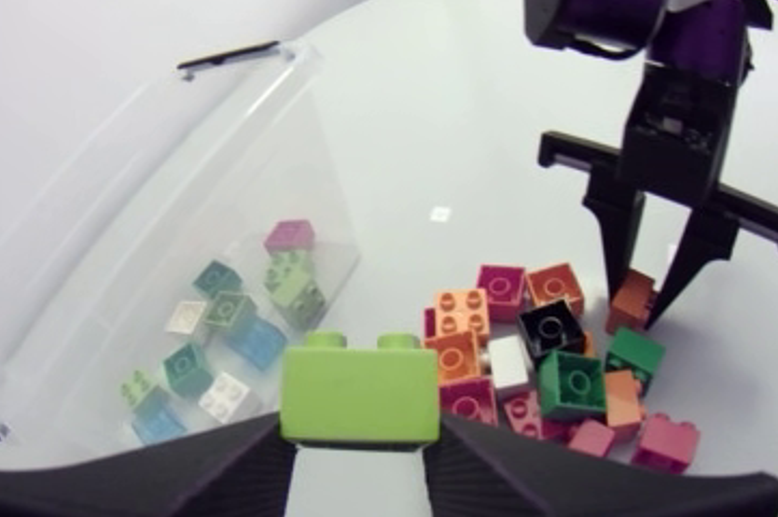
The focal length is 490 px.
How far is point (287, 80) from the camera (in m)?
0.26
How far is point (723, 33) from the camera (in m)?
0.15
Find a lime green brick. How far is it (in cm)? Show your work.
Pixel: (360, 390)
Edge pixels: (281, 389), (438, 394)
Size in pixels = √((438 − 281)² + (394 − 389)²) = 157 px
Actual size ≈ 3.0 cm
Distance from the camera = focal length × actual size ÷ size in pixels = 490 × 3.0 ÷ 157 = 9.4 cm
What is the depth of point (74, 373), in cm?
17.9
